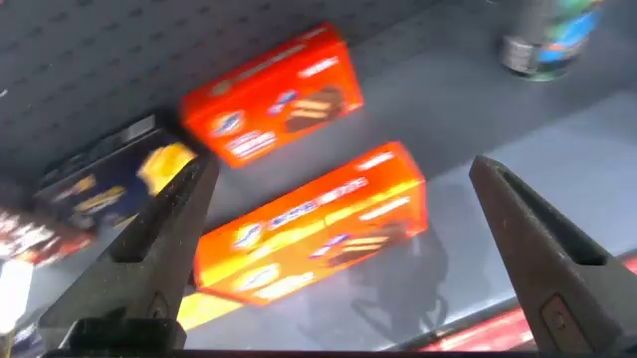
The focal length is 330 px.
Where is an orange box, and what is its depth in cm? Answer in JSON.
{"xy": [313, 233], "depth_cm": 23.3}
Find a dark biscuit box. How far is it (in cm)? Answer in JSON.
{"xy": [101, 185], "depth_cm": 36.4}
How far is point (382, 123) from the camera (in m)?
0.38
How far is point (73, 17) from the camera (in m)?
0.27
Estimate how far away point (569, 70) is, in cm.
33.7
